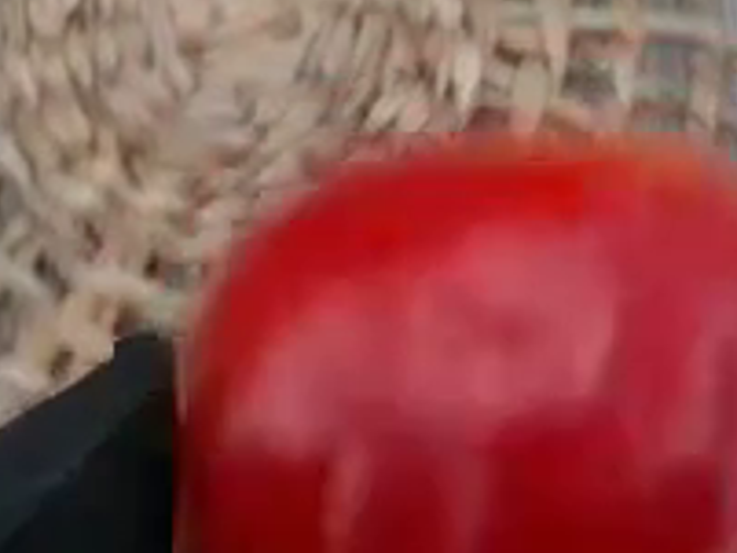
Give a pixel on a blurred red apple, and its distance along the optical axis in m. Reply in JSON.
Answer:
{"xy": [515, 474], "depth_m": 0.083}

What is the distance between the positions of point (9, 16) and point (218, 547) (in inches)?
8.26

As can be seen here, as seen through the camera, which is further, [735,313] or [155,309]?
[155,309]

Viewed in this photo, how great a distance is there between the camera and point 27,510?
73 mm

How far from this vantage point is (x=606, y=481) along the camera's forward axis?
83mm

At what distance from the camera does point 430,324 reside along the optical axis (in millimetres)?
85

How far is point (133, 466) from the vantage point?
89mm

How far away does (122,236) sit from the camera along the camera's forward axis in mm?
258

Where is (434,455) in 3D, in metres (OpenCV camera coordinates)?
(0.005, 0.012, 0.083)

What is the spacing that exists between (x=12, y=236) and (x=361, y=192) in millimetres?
183

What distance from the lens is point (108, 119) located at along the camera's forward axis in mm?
264

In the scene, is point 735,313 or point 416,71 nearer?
point 735,313

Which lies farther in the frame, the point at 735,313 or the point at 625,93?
the point at 625,93

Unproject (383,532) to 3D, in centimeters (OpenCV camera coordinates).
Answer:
(0.1, 1.8, 8.4)

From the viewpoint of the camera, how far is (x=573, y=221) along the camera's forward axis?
88 millimetres

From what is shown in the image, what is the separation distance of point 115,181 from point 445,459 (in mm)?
190

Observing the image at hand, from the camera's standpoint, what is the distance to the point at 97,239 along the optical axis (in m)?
0.26

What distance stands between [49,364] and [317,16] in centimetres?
9.5
